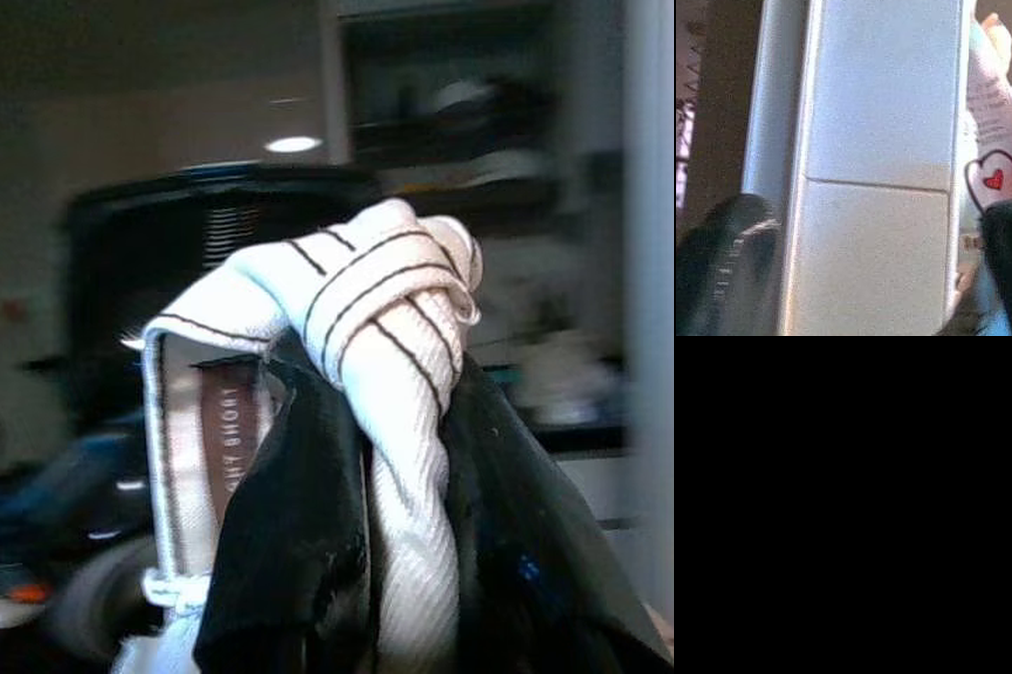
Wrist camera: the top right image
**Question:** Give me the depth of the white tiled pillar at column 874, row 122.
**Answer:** Depth: 442 millimeters.

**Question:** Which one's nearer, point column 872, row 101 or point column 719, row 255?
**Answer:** Point column 719, row 255.

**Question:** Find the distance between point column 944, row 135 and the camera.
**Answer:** Roughly 444 millimeters from the viewpoint.

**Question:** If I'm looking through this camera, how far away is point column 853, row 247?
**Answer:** Roughly 414 millimeters from the viewpoint.

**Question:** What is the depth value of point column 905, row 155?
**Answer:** I'd say 437 millimeters.

